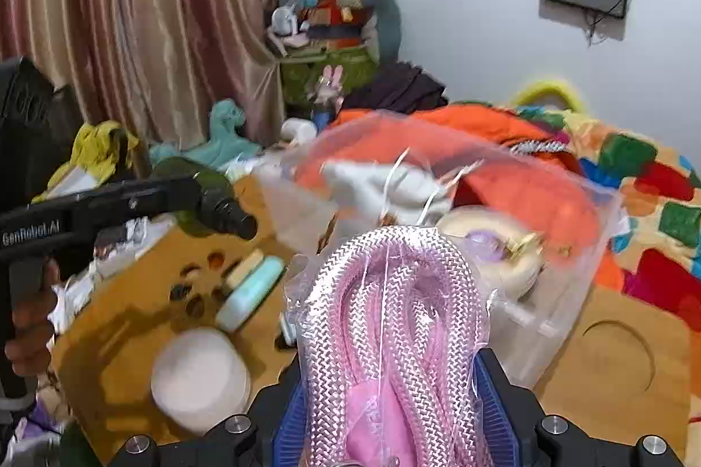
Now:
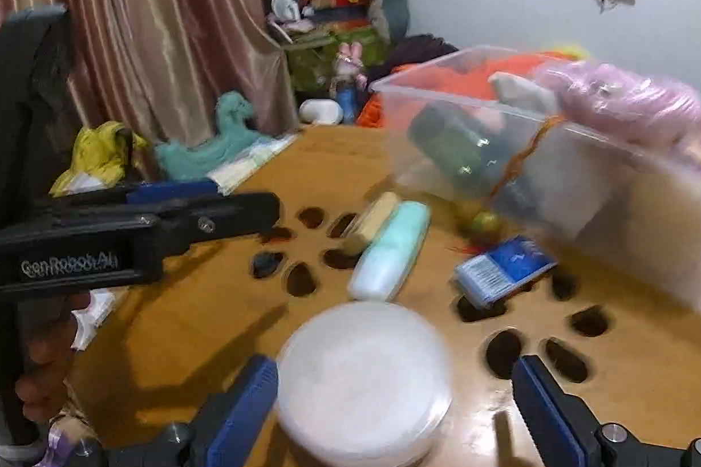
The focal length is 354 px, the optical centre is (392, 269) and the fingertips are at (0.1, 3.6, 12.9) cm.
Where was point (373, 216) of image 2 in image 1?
[242, 267]
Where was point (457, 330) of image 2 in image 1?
[272, 356]
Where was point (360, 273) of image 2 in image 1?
[222, 309]
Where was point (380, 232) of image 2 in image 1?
[243, 281]
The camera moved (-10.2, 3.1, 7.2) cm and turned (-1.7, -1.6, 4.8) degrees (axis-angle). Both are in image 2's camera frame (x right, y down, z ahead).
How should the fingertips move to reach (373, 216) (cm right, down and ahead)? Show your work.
Same point in image 1: (242, 267)
Lens distortion: too large to triangulate
Depth by eye ≈ 19.2 cm
Right of the camera = (x - centre x) × depth / focal length = (373 - 392) × 19.2 / 354 = -1.0 cm
Down from the camera = (y - centre y) × depth / focal length = (216 - 269) × 19.2 / 354 = -2.9 cm
Offset = (right, down, depth) - fingertips = (-1.0, -2.9, 19.2) - (0.1, 3.6, 12.9) = (-1.1, -6.5, 6.3) cm
Is that point where the fingertips would close? no
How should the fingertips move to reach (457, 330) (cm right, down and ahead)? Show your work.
Same point in image 1: (272, 356)
Lens distortion: too large to triangulate
Depth by eye ≈ 15.9 cm
Right of the camera = (x - centre x) × depth / focal length = (457 - 392) × 15.9 / 354 = 2.9 cm
Down from the camera = (y - centre y) × depth / focal length = (330 - 269) × 15.9 / 354 = 2.7 cm
Offset = (right, down, depth) - fingertips = (2.9, 2.7, 15.9) - (0.1, 3.6, 12.9) = (2.8, -0.9, 3.0) cm
Is that point where the fingertips would close? no
